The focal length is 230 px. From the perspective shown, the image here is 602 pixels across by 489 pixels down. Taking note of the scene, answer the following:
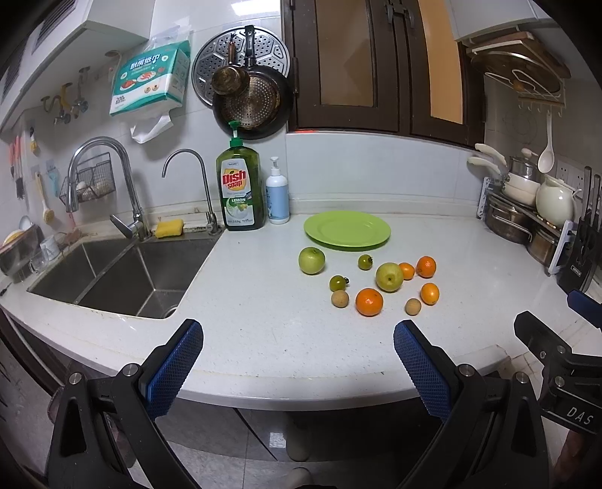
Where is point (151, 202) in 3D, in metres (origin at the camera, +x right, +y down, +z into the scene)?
(-0.530, -0.193, 0.699)

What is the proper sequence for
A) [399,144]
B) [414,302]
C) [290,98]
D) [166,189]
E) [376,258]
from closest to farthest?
1. [414,302]
2. [376,258]
3. [290,98]
4. [399,144]
5. [166,189]

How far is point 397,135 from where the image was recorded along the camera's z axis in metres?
0.65

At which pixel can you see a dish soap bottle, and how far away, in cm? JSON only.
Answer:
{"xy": [240, 187], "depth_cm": 55.4}

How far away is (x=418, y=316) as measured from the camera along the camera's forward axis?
0.32 m

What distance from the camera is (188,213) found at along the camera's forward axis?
0.71m

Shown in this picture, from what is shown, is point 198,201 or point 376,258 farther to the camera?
point 198,201

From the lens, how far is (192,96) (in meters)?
0.52

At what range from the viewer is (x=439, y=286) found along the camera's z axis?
37.7cm

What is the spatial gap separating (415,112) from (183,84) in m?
0.74

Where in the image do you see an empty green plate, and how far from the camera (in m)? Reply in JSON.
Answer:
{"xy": [346, 229], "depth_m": 0.590}

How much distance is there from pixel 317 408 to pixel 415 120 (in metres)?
0.83

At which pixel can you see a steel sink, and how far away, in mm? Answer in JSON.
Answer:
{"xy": [112, 274], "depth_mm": 519}

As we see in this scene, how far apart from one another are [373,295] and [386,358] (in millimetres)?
95

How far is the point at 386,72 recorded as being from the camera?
532 millimetres

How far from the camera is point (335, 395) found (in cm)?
22.6

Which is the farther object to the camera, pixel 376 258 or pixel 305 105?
pixel 305 105

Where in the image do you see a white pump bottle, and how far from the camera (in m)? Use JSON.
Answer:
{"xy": [277, 193], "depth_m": 0.598}

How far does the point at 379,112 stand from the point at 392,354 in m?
0.70

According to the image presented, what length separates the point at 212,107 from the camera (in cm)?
54.5

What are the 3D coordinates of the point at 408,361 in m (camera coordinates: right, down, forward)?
(0.051, 0.049, 0.090)
